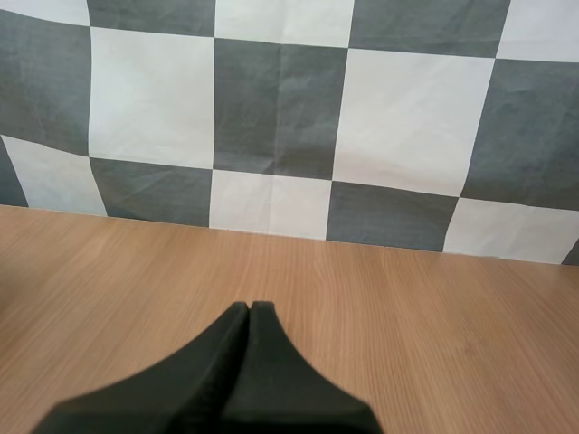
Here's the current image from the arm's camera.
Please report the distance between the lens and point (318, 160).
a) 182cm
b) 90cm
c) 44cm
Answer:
c
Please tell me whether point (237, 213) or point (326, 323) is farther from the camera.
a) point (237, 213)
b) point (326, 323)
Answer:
a
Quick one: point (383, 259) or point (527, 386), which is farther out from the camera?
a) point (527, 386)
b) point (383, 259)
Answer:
b
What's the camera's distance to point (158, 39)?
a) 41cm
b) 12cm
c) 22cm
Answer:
a
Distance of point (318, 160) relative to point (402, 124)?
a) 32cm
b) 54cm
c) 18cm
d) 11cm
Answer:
d
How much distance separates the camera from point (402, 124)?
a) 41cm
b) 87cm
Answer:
a
